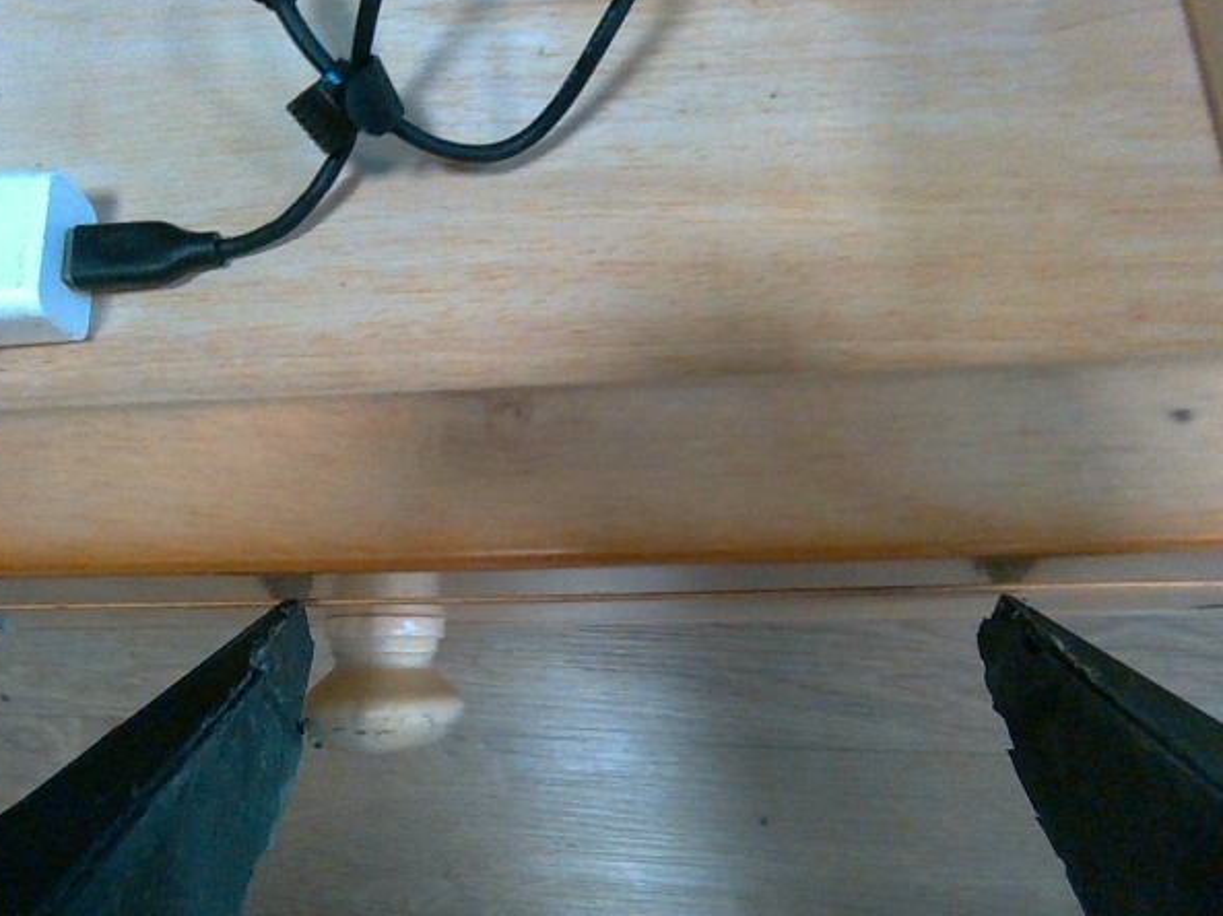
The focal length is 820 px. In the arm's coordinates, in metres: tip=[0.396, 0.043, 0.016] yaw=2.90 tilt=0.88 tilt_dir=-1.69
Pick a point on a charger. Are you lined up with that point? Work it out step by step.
Charger: at (7, 296)
Where the gripper would land if lowered vertically: (664, 700)
Error right in the picture ≈ -0.119 m
Error up in the picture ≈ 0.062 m
Picture right, in the arm's axes = (cos(yaw), sin(yaw)) = (cos(2.90), sin(2.90)) = (-0.971, 0.239)
Picture up, in the arm's axes = (-sin(yaw), cos(yaw)) = (-0.239, -0.971)
Move = error right × picture right + error up × picture up = -0.119 × (-0.971, 0.239) + 0.062 × (-0.239, -0.971) = (0.101, -0.089) m
Target = tip + move = (0.396, 0.043) + (0.101, -0.089) = (0.497, -0.046) m
Length of the move = √(0.101² + (-0.089)²) = 0.135 m
Lined up (within 0.02 m)? 0.135 ≥ 0.02, so no
